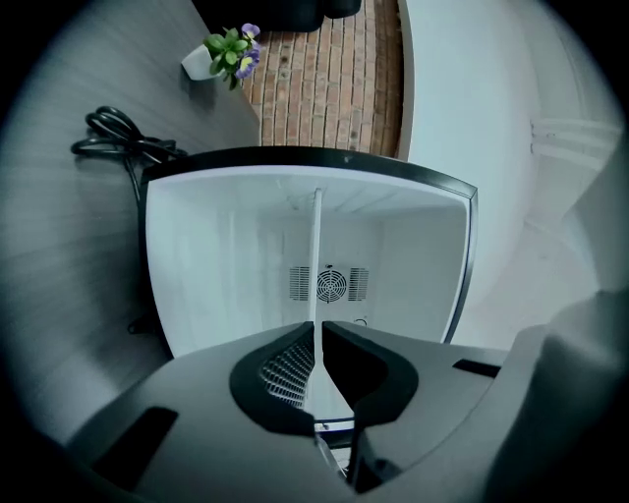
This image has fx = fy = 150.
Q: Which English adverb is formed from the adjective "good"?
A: Well
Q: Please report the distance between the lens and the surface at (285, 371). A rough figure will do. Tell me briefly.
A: The depth is 7 centimeters.
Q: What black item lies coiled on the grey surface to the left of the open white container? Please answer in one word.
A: Cable
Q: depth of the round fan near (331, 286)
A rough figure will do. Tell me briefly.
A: Approximately 35 centimeters.
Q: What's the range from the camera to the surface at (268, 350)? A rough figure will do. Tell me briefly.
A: Around 7 centimeters.
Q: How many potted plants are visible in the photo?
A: There is one potted plant visible in the photo.
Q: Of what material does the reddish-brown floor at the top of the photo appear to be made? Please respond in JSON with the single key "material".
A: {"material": "brick"}
